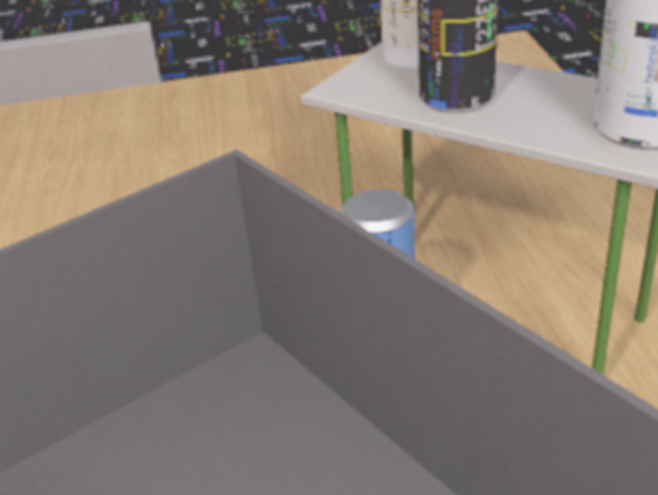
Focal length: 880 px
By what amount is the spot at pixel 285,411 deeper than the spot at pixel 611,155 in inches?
4.0 in
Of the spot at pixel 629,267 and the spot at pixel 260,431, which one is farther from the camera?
the spot at pixel 629,267
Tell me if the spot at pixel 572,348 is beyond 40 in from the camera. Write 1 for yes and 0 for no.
0
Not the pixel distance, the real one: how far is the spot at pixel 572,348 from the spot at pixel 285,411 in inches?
9.1 in
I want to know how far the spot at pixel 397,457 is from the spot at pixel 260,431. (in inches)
4.1 in
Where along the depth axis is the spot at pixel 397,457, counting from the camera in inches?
23.8 in
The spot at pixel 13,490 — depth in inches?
23.9 in
